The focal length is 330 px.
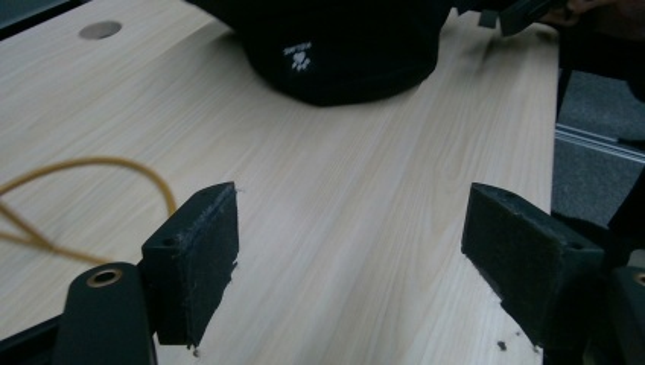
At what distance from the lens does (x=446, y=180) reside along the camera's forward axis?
0.836 ft

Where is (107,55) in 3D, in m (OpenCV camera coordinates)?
(-0.244, -0.144, 0.370)

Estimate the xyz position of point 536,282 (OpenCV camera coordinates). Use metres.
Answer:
(0.047, 0.022, 0.073)

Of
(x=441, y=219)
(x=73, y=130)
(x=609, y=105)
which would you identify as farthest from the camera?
(x=609, y=105)

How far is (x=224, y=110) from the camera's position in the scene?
1.007 ft

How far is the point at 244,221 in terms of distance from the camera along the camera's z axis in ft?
0.760

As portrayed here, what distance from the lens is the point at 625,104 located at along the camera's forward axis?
4.540 feet

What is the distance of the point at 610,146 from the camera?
121.6 cm

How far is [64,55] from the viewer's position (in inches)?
14.60

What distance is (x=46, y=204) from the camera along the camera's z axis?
9.43 inches

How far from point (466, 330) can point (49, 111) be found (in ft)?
1.274

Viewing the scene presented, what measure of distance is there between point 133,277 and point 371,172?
8.32 inches

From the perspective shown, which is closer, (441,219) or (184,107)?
(441,219)

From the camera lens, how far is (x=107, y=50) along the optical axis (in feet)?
1.236

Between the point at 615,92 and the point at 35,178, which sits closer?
the point at 35,178

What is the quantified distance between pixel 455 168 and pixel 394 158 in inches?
1.90

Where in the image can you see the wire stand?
(114,163)

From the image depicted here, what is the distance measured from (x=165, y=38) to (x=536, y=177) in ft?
1.365

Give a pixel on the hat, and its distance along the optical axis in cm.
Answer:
[343, 46], 28.4 cm
